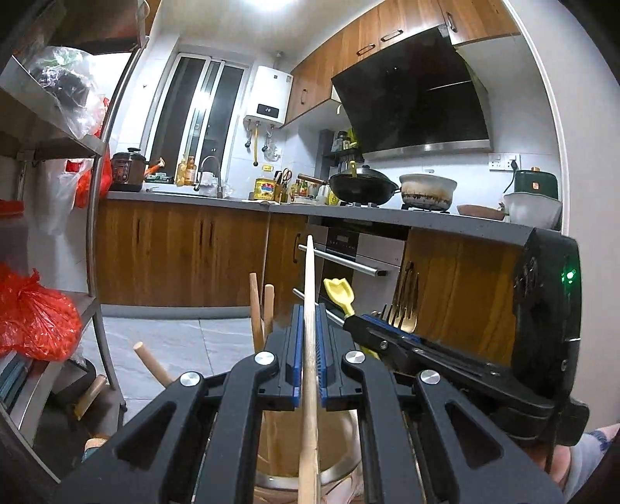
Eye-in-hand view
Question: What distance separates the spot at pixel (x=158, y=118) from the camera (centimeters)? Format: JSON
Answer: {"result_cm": 151.7}

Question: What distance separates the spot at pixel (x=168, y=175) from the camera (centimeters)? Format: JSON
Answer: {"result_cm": 169.1}

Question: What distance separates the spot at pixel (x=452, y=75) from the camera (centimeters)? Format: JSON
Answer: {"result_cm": 68.2}

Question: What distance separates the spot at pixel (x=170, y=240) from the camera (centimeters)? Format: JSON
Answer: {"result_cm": 123.9}

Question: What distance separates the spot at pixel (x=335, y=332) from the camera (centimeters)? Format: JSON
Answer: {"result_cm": 10.1}

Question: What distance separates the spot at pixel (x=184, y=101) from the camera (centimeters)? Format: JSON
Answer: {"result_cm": 159.7}

